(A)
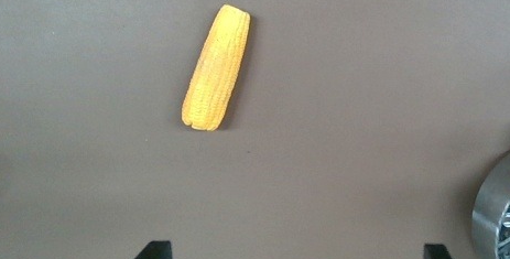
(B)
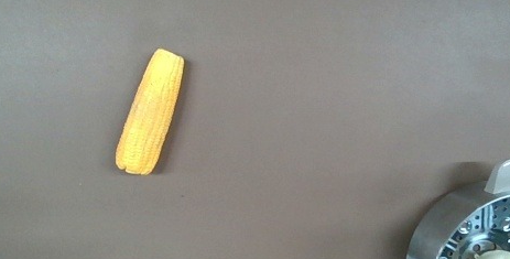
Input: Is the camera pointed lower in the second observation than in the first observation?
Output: No.
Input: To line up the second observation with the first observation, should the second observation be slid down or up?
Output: Up.
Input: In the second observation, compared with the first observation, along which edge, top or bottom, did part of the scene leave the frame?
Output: Bottom.
